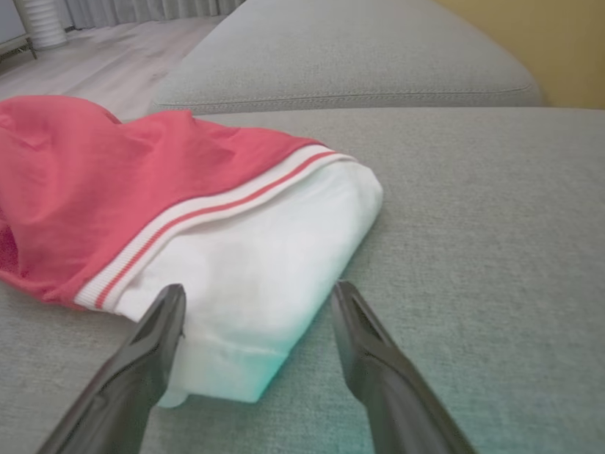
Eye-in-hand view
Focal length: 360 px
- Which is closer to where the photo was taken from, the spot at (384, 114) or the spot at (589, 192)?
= spot at (589, 192)
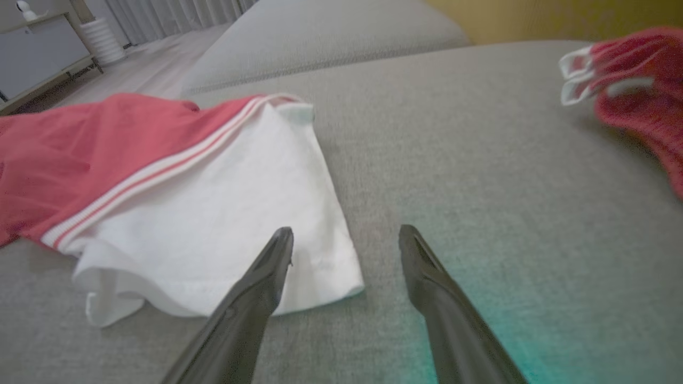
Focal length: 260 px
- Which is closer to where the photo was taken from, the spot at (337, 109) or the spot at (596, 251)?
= spot at (596, 251)
